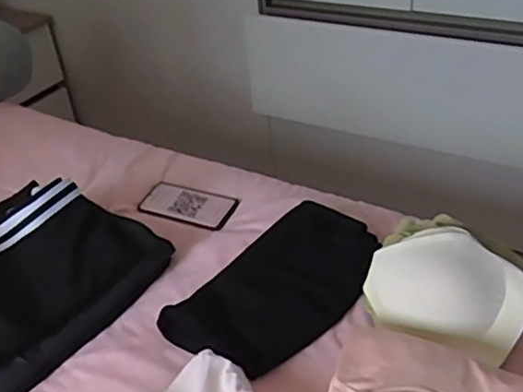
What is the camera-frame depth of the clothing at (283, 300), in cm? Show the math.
Opposite edges: (194, 354), (364, 223)
Actual size parallel to the image plane: about 28.8 cm
Size in the image = sqrt((364 - 194)^2 + (354 - 223)^2) = 215 px
Focal length: about 610 px
Depth = focal length * actual size / size in the image = 610 * 28.8 / 215 = 81.7 cm
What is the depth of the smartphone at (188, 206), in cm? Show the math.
Opposite edges: (144, 196), (230, 215)
Actual size parallel to the image plane: about 15.0 cm
Size in the image = sqrt((230 - 144)^2 + (215 - 196)^2) = 88 px
Depth = focal length * actual size / size in the image = 610 * 15.0 / 88 = 104.0 cm
